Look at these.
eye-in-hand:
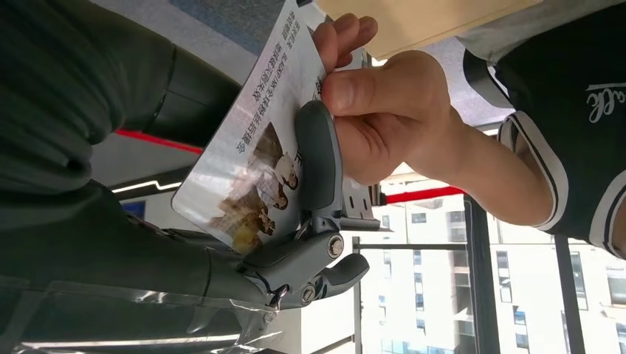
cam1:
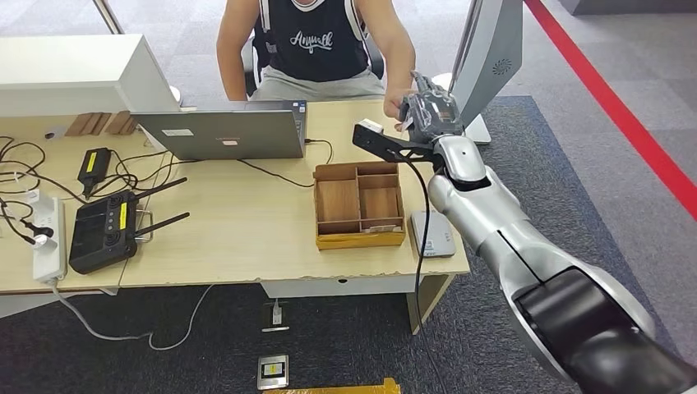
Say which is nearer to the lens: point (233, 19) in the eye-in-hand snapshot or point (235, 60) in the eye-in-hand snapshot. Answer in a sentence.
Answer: Out of point (233, 19) in the eye-in-hand snapshot and point (235, 60) in the eye-in-hand snapshot, closest to the camera is point (233, 19) in the eye-in-hand snapshot.
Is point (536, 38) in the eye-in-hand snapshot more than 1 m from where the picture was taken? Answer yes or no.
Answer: No.
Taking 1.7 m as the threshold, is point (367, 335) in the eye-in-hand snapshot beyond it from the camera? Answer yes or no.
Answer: Yes.
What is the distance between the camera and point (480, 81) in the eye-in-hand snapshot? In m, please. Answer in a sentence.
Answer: The estimated depth of point (480, 81) in the eye-in-hand snapshot from the camera is 0.8 m.
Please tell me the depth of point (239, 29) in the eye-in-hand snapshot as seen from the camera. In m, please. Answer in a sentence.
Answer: Along the camera's viewing axis, point (239, 29) in the eye-in-hand snapshot is 1.7 m out.
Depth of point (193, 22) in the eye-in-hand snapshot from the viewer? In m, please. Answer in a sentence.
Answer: The camera sees point (193, 22) in the eye-in-hand snapshot at a depth of 1.7 m.
